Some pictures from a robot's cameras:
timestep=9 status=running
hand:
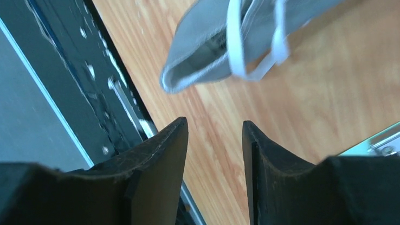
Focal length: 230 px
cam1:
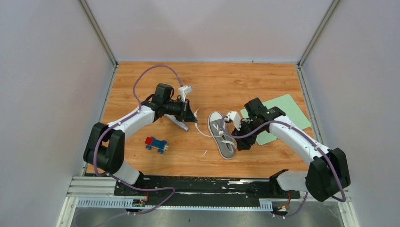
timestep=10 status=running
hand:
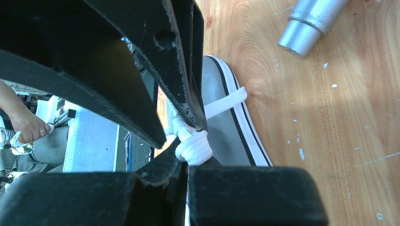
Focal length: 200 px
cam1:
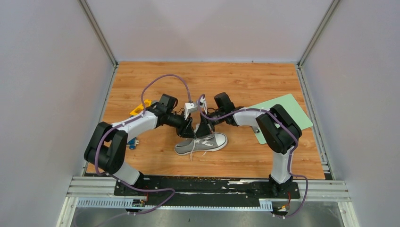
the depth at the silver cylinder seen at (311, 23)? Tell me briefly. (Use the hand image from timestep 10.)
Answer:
14.2 centimetres.
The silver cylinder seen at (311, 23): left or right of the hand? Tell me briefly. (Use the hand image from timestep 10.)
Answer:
The silver cylinder seen at (311, 23)? right.
